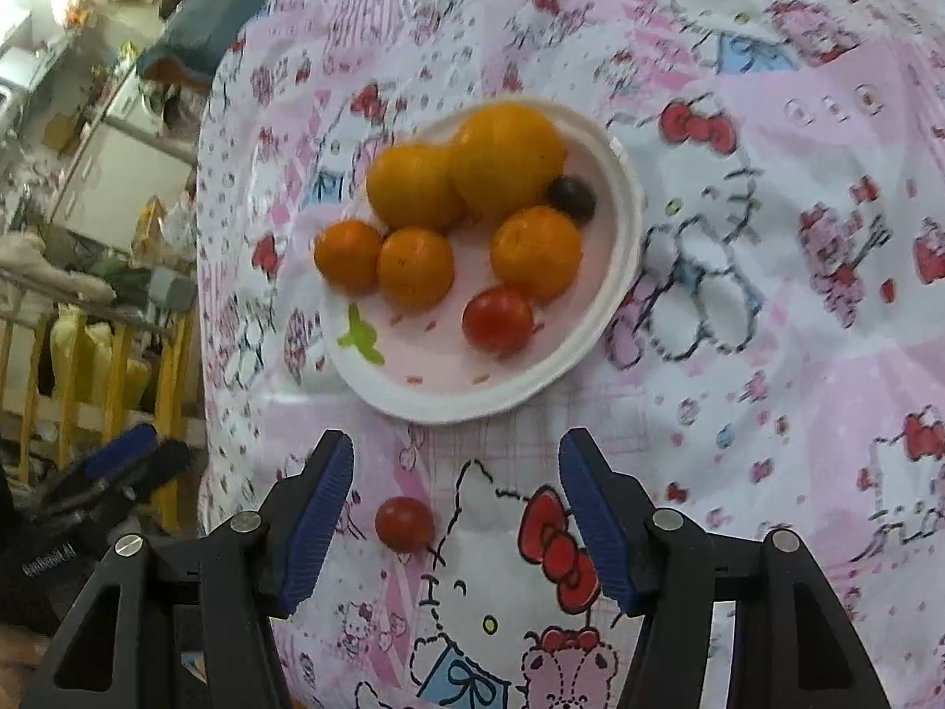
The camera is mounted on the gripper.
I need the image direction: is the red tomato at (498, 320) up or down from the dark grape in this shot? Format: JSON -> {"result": "down"}
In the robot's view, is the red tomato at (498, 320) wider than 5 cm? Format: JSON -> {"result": false}
